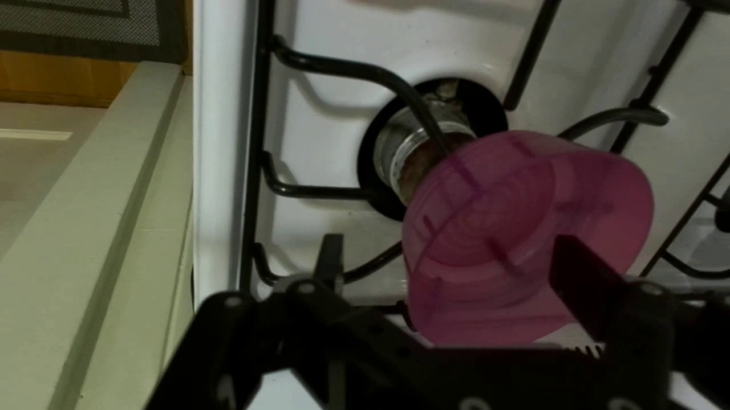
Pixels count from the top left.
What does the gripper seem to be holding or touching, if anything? A translucent pink plastic container
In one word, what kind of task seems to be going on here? Moving
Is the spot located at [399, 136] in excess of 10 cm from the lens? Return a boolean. true
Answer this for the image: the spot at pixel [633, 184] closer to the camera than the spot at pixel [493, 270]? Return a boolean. true
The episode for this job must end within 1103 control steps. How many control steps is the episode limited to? 1103 control steps
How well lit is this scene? Rather dim, with shadows
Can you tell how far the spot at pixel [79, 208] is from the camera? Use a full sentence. Along the camera's viewing axis, the spot at pixel [79, 208] is 48.3 cm out.
